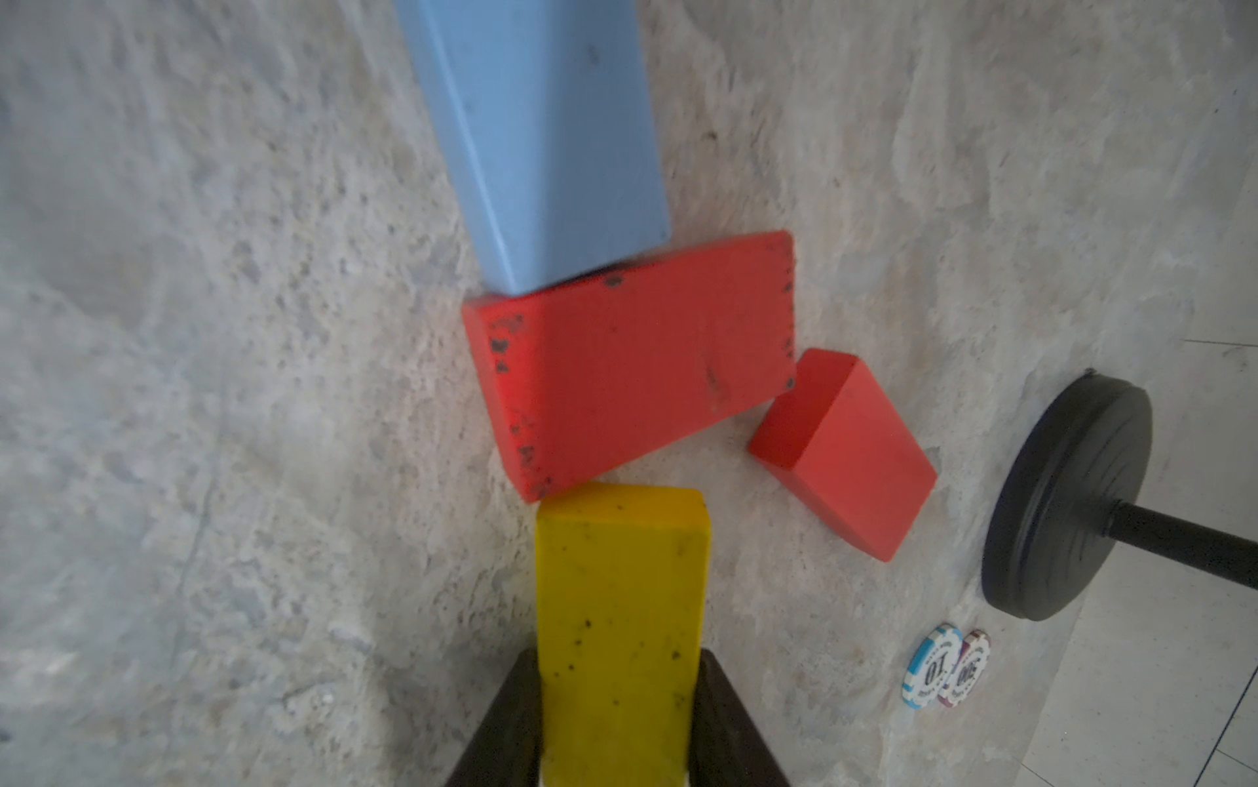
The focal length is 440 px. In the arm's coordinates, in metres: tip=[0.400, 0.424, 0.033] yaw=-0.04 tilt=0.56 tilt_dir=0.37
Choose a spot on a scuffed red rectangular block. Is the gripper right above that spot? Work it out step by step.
Scuffed red rectangular block: at (632, 367)
Spot straight below the gripper: (613, 666)
Offset right in the image ≈ -0.001 m
Offset up in the image ≈ 0.061 m
Image right, in the arm's axes = (cos(yaw), sin(yaw)) = (cos(-0.04), sin(-0.04)) = (0.999, -0.040)
Image up, in the arm's axes = (-sin(yaw), cos(yaw)) = (0.040, 0.999)
Move = offset right × image right + offset up × image up = -0.001 × (0.999, -0.040) + 0.061 × (0.040, 0.999) = (0.001, 0.061) m
New position = tip + move = (0.400, 0.424) + (0.001, 0.061) = (0.401, 0.485) m
Distance to move = √(0.001² + 0.061²) = 0.061 m
Lined up (within 0.02 m)? 0.061 ≥ 0.02, so no
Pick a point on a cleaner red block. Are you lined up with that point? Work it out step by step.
Cleaner red block: at (843, 448)
Spot straight below the gripper: (613, 666)
Offset right in the image ≈ 0.057 m
Offset up in the image ≈ 0.039 m
Image right, in the arm's axes = (cos(yaw), sin(yaw)) = (cos(-0.04), sin(-0.04)) = (0.999, -0.040)
Image up, in the arm's axes = (-sin(yaw), cos(yaw)) = (0.040, 0.999)
Move = offset right × image right + offset up × image up = 0.057 × (0.999, -0.040) + 0.039 × (0.040, 0.999) = (0.059, 0.037) m
New position = tip + move = (0.400, 0.424) + (0.059, 0.037) = (0.459, 0.461) m
Distance to move = √(0.059² + 0.037²) = 0.070 m
Lined up (within 0.02 m)? 0.070 ≥ 0.02, so no
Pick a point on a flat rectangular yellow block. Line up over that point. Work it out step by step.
Flat rectangular yellow block: at (618, 599)
Spot straight below the gripper: (613, 666)
Offset right in the image ≈ -0.006 m
Offset up in the image ≈ 0.024 m
Image right, in the arm's axes = (cos(yaw), sin(yaw)) = (cos(-0.04), sin(-0.04)) = (0.999, -0.040)
Image up, in the arm's axes = (-sin(yaw), cos(yaw)) = (0.040, 0.999)
Move = offset right × image right + offset up × image up = -0.006 × (0.999, -0.040) + 0.024 × (0.040, 0.999) = (-0.005, 0.024) m
New position = tip + move = (0.400, 0.424) + (-0.005, 0.024) = (0.395, 0.448) m
Distance to move = √((-0.005)² + 0.024²) = 0.025 m
Lined up already (within 0.02 m)? 0.025 ≥ 0.02, so no
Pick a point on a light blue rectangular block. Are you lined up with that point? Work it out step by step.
Light blue rectangular block: at (544, 137)
Spot straight below the gripper: (613, 666)
Offset right in the image ≈ -0.016 m
Offset up in the image ≈ 0.091 m
Image right, in the arm's axes = (cos(yaw), sin(yaw)) = (cos(-0.04), sin(-0.04)) = (0.999, -0.040)
Image up, in the arm's axes = (-sin(yaw), cos(yaw)) = (0.040, 0.999)
Move = offset right × image right + offset up × image up = -0.016 × (0.999, -0.040) + 0.091 × (0.040, 0.999) = (-0.012, 0.092) m
New position = tip + move = (0.400, 0.424) + (-0.012, 0.092) = (0.388, 0.516) m
Distance to move = √((-0.012)² + 0.092²) = 0.093 m
Lined up (within 0.02 m)? 0.093 ≥ 0.02, so no
